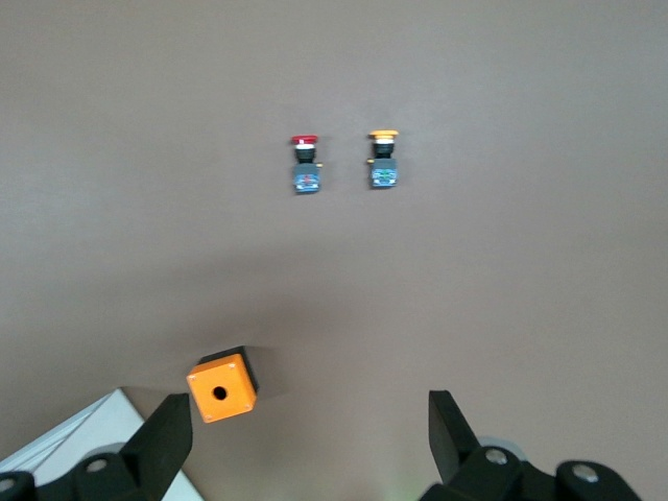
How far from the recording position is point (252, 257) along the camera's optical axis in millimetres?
605

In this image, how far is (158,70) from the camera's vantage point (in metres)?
0.56

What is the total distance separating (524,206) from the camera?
595 mm

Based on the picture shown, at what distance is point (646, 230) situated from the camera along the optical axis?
1.980 feet

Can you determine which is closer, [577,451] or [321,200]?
[321,200]

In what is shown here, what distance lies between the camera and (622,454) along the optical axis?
2.202ft

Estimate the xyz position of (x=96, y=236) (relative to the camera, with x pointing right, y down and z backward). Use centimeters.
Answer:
(-35.7, -2.3, -59.7)

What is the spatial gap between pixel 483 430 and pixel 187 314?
514 millimetres

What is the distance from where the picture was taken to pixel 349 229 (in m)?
0.60

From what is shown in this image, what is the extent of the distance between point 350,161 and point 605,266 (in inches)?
16.66

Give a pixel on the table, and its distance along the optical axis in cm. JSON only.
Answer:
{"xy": [307, 437], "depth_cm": 66.0}

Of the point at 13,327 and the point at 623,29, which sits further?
the point at 13,327

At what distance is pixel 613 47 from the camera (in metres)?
0.56

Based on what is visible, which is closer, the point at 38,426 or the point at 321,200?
the point at 321,200

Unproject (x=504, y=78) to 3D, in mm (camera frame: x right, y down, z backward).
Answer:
(236, -243, -563)

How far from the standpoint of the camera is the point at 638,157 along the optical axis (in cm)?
58.4

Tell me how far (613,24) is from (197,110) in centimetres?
58.8

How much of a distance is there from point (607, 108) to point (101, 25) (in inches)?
28.19
